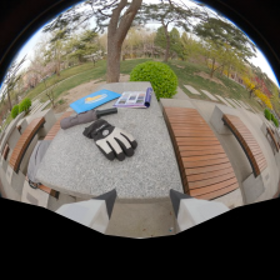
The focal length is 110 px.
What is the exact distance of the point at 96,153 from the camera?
1.245 feet

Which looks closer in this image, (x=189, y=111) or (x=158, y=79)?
(x=189, y=111)

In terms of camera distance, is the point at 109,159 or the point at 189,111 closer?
the point at 109,159

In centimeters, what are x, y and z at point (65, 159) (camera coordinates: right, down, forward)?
(-29.1, 7.3, 35.1)

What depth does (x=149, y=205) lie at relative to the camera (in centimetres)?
90.9

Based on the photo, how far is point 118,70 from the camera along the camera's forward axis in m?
2.583

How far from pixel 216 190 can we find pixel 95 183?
75.4 centimetres

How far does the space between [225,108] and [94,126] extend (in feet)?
7.521

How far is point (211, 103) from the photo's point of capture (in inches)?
103.60

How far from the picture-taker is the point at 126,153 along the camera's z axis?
359mm

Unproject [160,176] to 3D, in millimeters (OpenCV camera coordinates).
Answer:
(63, 110, 316)

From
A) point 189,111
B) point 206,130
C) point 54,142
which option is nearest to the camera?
point 54,142

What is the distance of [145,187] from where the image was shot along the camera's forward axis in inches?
11.52

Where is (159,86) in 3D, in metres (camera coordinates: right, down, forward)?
(0.359, -1.004, 1.838)

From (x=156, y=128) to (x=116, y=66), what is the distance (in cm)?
288.1

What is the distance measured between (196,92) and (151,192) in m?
3.638

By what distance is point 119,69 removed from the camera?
2598mm

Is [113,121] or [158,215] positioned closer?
[113,121]

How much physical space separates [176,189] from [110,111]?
1.538 feet

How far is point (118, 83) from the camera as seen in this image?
108.6 centimetres

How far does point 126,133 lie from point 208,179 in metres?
0.657

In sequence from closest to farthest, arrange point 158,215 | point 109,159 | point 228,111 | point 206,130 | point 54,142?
1. point 109,159
2. point 54,142
3. point 158,215
4. point 206,130
5. point 228,111

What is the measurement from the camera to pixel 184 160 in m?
0.765
